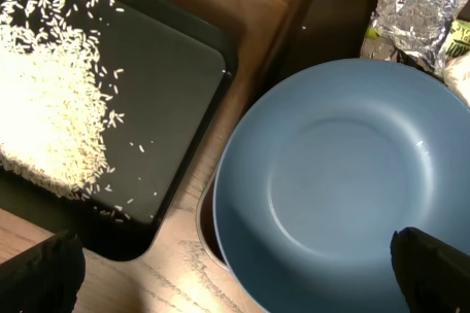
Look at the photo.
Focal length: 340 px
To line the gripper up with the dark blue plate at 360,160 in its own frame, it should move 103 millimeters right and 72 millimeters down.
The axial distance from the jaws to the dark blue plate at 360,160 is 167 millimeters.
